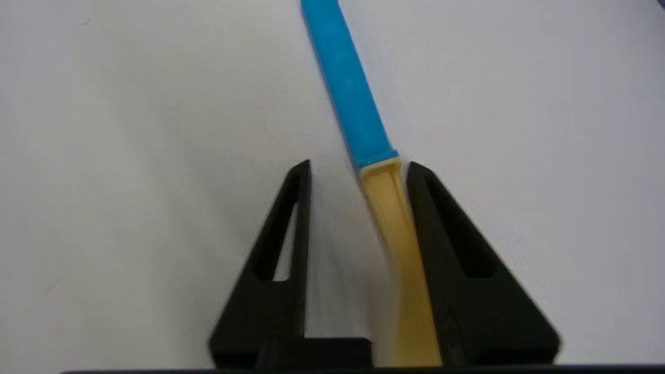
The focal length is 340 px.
the point at (521, 249) camera depth - 11 cm
the point at (79, 226) distance to camera - 11 cm
Euclidean distance the point at (433, 67) to the point at (32, 232) - 14 cm
the point at (56, 161) ↔ the point at (79, 226) distance - 2 cm
depth reading for the point at (196, 216) - 11 cm
d(the point at (196, 216), the point at (208, 33)) - 6 cm
